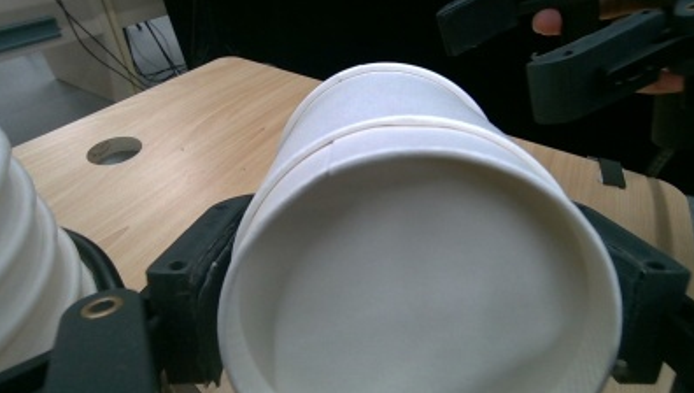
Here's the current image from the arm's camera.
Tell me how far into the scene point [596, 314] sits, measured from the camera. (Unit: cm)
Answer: 6 centimeters
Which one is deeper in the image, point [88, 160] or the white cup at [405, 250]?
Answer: Point [88, 160]
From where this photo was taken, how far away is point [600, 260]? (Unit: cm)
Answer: 6 centimeters
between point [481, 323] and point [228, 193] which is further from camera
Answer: Point [228, 193]
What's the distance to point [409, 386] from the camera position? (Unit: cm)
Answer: 7 centimeters
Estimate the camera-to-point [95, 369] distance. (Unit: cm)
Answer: 5 centimeters
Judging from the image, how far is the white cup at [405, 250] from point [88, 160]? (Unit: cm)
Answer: 41 centimeters
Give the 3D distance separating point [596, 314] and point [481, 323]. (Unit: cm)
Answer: 2 centimeters
